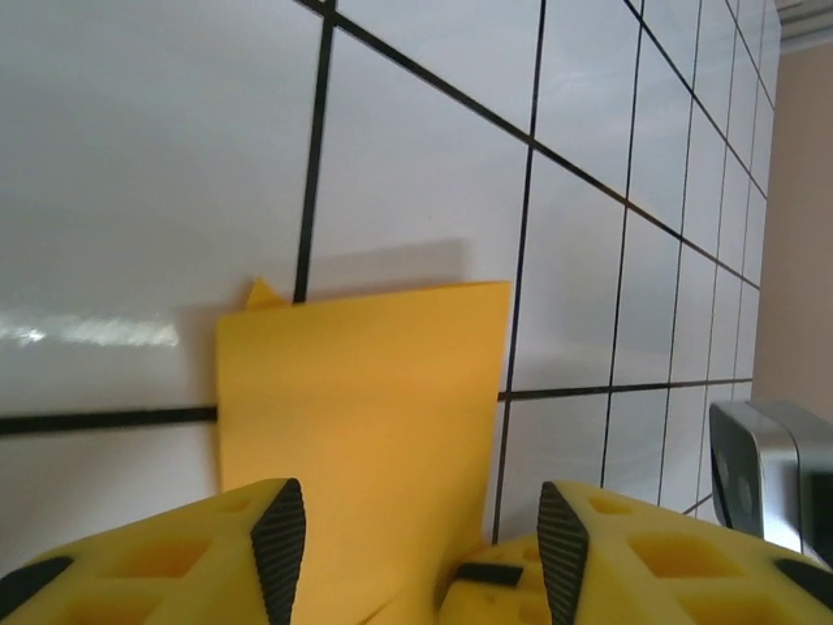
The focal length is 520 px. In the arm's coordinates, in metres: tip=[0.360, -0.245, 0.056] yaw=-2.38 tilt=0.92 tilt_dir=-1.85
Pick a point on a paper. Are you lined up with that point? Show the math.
Paper: pixel (359, 397)
Spot straight below the gripper: (279, 451)
Offset right in the picture ≈ 0.024 m
Offset up in the picture ≈ 0.009 m
Picture right, in the arm's axes = (cos(yaw), sin(yaw)) = (cos(-2.38), sin(-2.38)) = (-0.724, -0.690)
Picture up, in the arm's axes = (-sin(yaw), cos(yaw)) = (0.690, -0.724)
Move = offset right × picture right + offset up × picture up = 0.024 × (-0.724, -0.690) + 0.009 × (0.690, -0.724) = (-0.011, -0.023) m
New position = tip + move = (0.360, -0.245) + (-0.011, -0.023) = (0.349, -0.268) m
Distance to move = √((-0.011)² + (-0.023)²) = 0.025 m
Lined up (within 0.02 m)? 0.025 ≥ 0.02, so no
